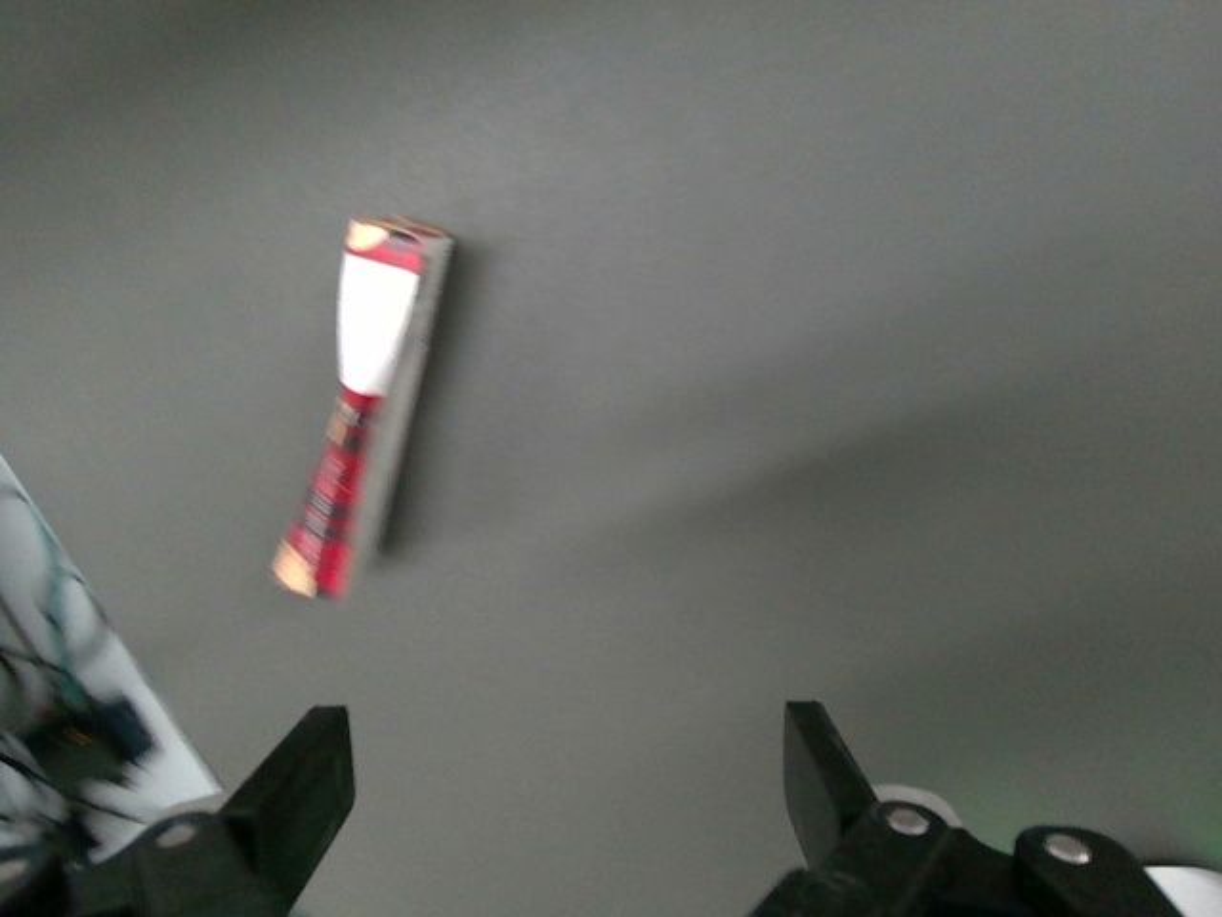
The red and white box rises 7.5 cm from the table.
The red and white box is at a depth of 41.5 cm.
